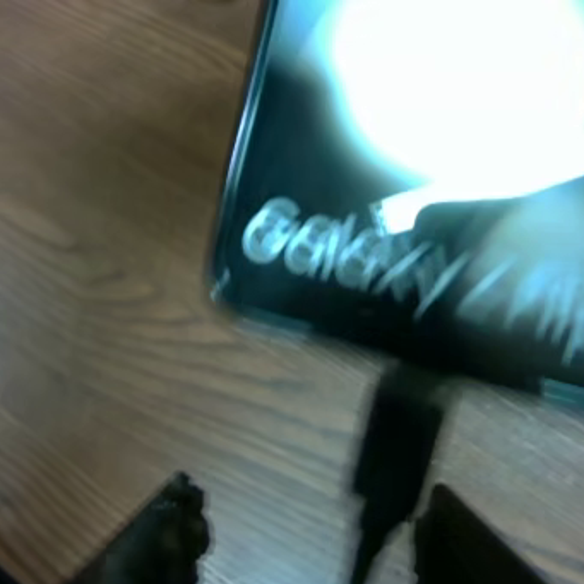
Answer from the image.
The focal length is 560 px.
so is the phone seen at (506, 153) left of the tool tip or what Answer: Nope
